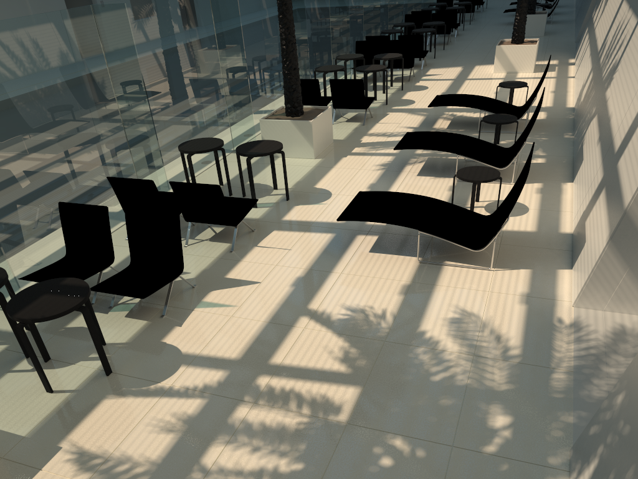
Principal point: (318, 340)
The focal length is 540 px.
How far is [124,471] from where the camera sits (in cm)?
404

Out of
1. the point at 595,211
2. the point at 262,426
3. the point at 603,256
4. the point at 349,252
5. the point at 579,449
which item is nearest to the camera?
the point at 579,449

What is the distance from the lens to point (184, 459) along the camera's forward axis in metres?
4.10

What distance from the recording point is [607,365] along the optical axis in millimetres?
4632

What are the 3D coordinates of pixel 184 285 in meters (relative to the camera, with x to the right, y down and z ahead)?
(-1.54, -0.63, 6.24)

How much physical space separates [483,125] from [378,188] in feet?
12.3

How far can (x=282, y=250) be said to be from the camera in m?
6.81

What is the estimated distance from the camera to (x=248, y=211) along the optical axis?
7.10 meters

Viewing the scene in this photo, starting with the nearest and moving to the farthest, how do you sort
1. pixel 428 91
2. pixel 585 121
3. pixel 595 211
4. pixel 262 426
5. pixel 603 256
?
1. pixel 262 426
2. pixel 603 256
3. pixel 595 211
4. pixel 585 121
5. pixel 428 91

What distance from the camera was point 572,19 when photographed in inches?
834

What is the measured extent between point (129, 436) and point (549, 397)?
3379 mm

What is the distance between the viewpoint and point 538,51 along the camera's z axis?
1633 centimetres

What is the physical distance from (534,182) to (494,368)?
14.9ft

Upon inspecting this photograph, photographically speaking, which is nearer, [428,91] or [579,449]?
[579,449]

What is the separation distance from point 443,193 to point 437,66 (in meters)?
9.63

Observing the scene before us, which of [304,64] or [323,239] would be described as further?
[304,64]

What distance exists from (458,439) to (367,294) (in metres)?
2.21

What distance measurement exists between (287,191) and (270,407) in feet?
14.8

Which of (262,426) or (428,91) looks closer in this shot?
(262,426)

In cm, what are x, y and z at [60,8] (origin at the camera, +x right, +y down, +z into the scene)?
(-954, -1223, 2001)

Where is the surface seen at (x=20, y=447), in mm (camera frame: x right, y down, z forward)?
(-2375, 848, 4318)

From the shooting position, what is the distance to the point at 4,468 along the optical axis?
4.15 m

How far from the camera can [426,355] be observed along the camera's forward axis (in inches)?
193
